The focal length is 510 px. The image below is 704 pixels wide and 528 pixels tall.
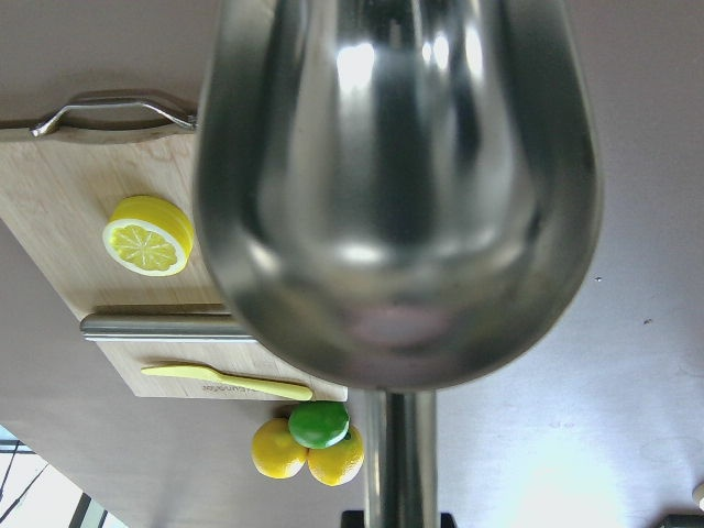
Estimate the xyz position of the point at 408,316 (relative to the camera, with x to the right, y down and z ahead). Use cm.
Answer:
(1.2, 1.1, 10.8)

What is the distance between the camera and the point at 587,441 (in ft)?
1.957

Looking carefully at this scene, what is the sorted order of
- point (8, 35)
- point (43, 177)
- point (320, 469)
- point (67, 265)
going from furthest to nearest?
point (320, 469)
point (67, 265)
point (43, 177)
point (8, 35)

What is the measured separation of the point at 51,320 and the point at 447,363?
0.501 m

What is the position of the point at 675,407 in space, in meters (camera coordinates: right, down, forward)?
(0.337, 0.152, 0.529)

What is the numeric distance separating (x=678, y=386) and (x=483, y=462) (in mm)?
257

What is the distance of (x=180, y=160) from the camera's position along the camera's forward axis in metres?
0.327

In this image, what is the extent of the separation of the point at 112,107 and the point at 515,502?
0.731 meters

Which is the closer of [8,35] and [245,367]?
[8,35]

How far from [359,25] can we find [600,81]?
224 mm

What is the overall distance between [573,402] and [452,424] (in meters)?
0.134

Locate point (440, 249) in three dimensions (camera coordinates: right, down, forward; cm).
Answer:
(1.9, -0.3, 11.0)

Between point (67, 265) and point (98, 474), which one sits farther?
point (98, 474)

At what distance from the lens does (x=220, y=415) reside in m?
0.615

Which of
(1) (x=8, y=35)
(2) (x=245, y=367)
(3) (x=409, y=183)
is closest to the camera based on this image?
(3) (x=409, y=183)

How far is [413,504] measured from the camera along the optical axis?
10.1cm

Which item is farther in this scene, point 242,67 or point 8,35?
point 8,35

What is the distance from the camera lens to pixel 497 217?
0.375 feet

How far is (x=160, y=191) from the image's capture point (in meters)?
0.347

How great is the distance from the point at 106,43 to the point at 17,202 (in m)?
0.147

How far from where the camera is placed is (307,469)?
2.338ft

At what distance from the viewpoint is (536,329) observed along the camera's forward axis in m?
0.121

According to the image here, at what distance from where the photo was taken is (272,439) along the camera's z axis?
56.7 centimetres
